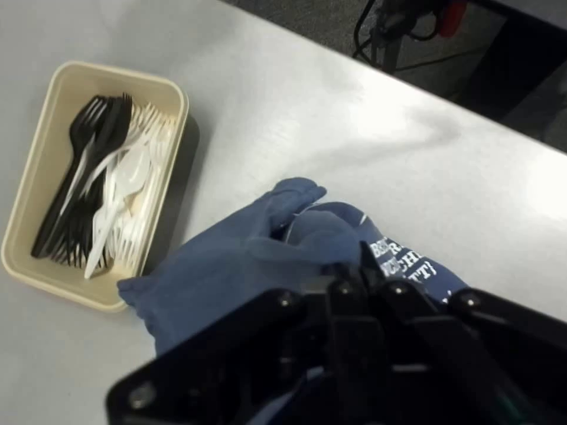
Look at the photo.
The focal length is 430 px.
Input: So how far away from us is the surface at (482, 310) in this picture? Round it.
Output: I'd say 12 centimeters.
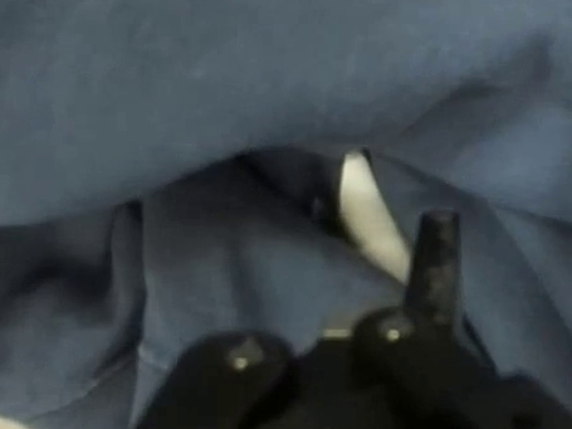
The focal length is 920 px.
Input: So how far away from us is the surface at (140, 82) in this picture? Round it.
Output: I'd say 18 centimeters.
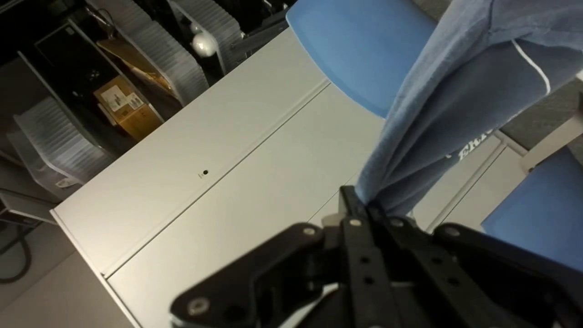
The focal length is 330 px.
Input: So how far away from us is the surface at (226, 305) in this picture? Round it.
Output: I'd say 9 centimeters.
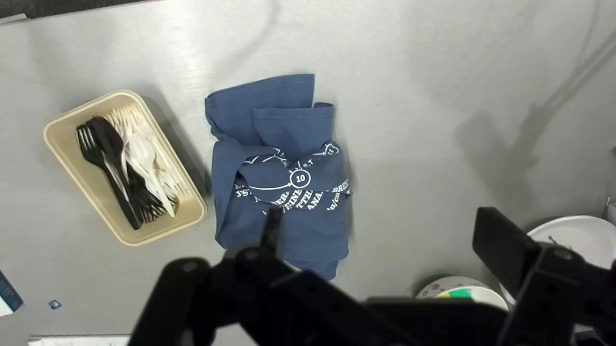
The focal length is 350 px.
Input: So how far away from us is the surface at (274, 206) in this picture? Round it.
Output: I'd say 53 centimeters.
